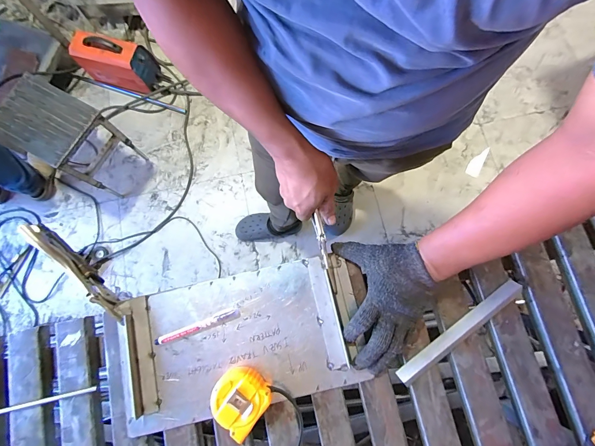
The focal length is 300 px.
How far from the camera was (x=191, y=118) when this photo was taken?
1487 millimetres

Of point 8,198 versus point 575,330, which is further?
point 8,198

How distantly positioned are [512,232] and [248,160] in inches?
49.08

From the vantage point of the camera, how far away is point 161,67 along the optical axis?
147.9cm

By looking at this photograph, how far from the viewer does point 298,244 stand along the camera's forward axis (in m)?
1.346

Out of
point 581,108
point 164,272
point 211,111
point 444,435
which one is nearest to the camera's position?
point 581,108

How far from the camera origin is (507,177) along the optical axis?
0.346 metres

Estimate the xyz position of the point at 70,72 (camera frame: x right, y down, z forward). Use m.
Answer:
(-1.099, -0.730, 1.451)

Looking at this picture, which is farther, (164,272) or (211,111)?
(211,111)

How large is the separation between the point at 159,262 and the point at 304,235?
0.666 metres

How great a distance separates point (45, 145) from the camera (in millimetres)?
1051

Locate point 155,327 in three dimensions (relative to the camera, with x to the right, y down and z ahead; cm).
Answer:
(-22.7, 16.7, 47.7)

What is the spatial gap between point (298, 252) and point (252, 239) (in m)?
0.216

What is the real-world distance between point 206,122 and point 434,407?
1450mm

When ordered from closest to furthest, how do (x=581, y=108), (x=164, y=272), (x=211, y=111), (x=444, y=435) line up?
(x=581, y=108) → (x=444, y=435) → (x=164, y=272) → (x=211, y=111)

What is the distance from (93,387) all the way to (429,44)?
0.615 meters

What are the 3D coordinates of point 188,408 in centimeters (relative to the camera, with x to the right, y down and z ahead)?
(-16.3, 27.9, 44.9)

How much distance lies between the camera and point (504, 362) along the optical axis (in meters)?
0.465

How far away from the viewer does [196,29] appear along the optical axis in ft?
1.051

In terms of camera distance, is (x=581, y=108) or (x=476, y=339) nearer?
(x=581, y=108)

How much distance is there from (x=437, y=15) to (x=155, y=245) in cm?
140.7

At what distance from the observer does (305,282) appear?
0.489m

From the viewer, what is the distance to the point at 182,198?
4.624 feet
